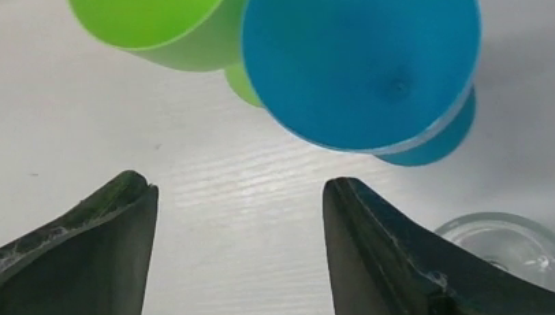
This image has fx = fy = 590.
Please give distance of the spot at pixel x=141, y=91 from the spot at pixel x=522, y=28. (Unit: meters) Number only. 0.252
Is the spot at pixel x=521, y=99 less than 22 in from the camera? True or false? True
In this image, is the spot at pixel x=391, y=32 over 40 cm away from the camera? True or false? False
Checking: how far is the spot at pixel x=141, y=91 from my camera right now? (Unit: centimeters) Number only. 41.7
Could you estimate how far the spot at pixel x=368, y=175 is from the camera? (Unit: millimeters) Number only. 363
